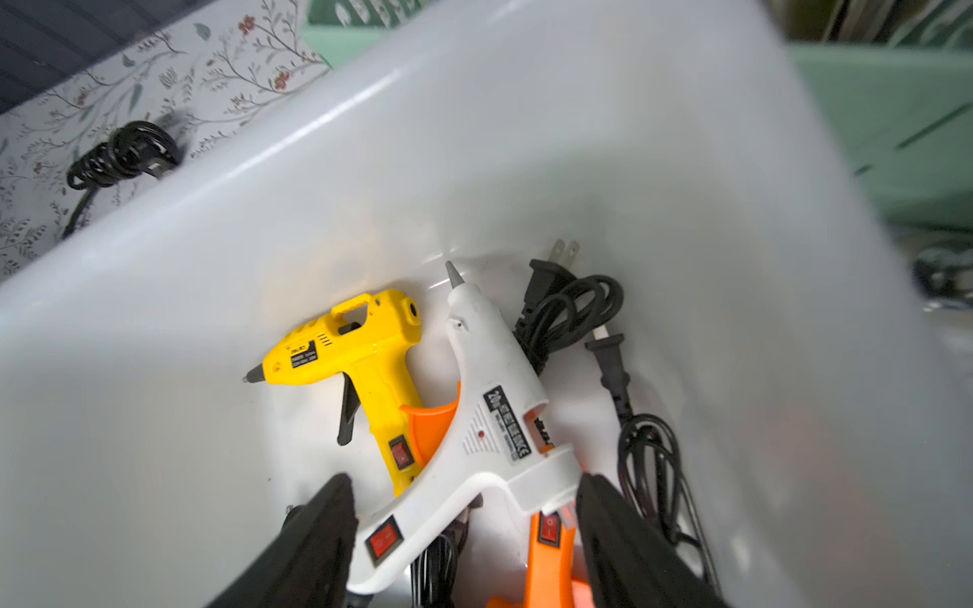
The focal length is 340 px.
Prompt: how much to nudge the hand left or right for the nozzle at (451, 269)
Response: Left by 1.4 cm.

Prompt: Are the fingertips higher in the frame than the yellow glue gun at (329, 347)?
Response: No.

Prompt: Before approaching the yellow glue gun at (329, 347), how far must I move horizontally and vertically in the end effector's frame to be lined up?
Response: Left by 8.6 cm; down by 2.7 cm.

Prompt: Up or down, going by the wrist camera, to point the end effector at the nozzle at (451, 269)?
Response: Up.

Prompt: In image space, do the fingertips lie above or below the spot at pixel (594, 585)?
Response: Above.

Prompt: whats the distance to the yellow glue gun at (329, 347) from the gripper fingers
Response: About 13.8 cm.

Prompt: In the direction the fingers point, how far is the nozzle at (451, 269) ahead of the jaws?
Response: About 12.4 cm.

